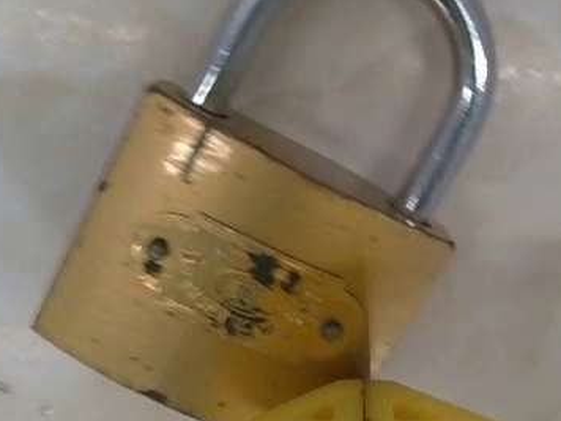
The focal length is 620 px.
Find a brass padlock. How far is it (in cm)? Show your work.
Position in the image: (238, 275)
Edge pixels: (144, 98), (450, 251)
Size in pixels = √((450 - 144)² + (251 - 98)²) = 342 px
Physical size ≈ 4.6 cm
Distance from the camera = focal length × physical size / size in pixels = 620 × 4.6 / 342 = 8.3 cm
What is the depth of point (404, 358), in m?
0.107
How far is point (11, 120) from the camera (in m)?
0.091
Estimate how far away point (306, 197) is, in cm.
8.2
